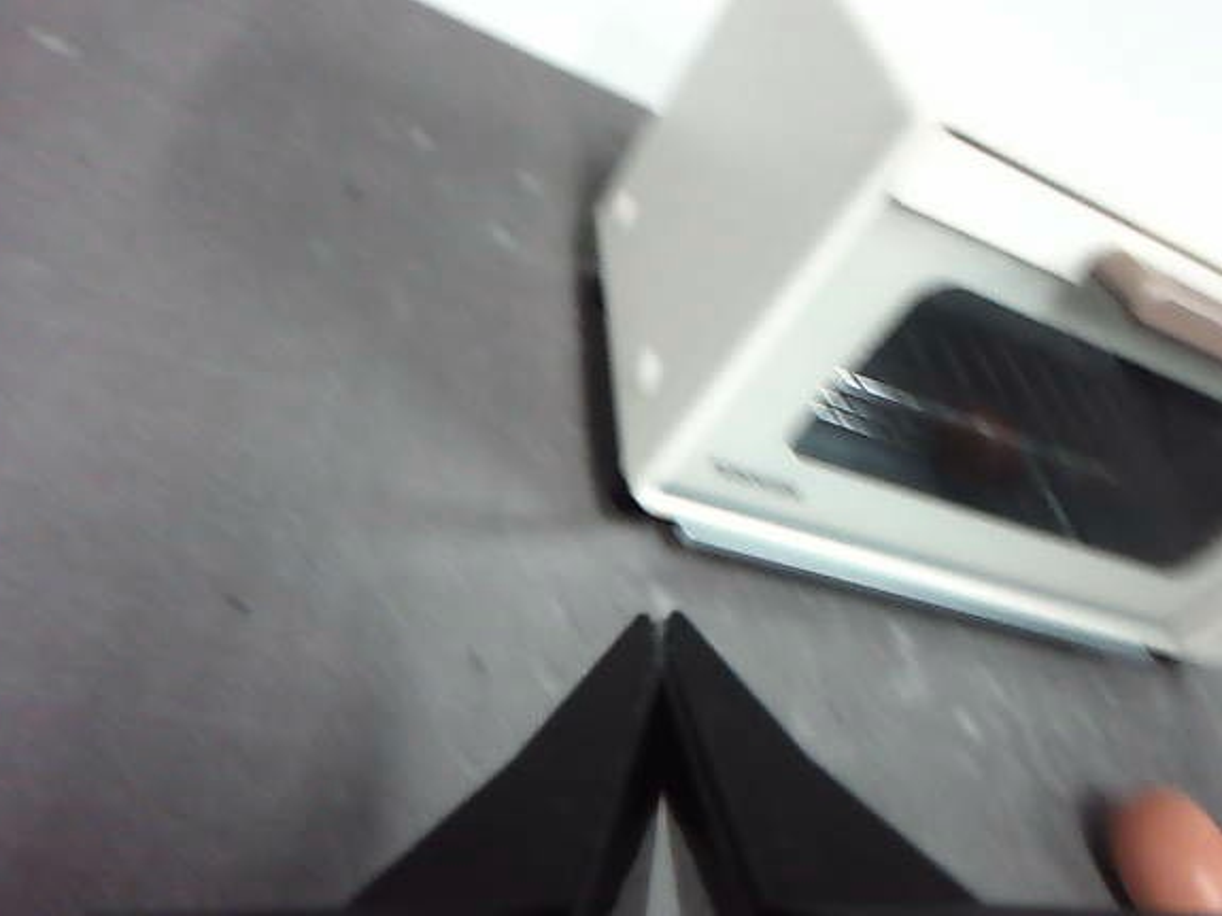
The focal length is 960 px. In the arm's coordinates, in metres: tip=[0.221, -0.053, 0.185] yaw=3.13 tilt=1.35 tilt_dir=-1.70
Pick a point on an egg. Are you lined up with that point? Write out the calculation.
Egg: at (1178, 859)
Spot straight below the gripper: below the picture
Error right in the picture ~ 0.297 m
Error up in the picture ~ 0.122 m
Picture right, in the arm's axes = (cos(yaw), sin(yaw)) = (cos(3.13), sin(3.13)) = (-1.000, 0.012)
Picture up, in the arm's axes = (-sin(yaw), cos(yaw)) = (-0.012, -1.000)
Move = error right * picture right + error up * picture up = 0.297 * (-1.000, 0.012) + 0.122 * (-0.012, -1.000) = (-0.298, -0.118) m
New position = tip + move = (0.221, -0.053) + (-0.298, -0.118) = (-0.077, -0.171) m
Length of the move = sqrt((-0.298)**2 + (-0.118)**2) = 0.321 m
Lined up (within 0.02 m)? 0.321 >= 0.02, so no
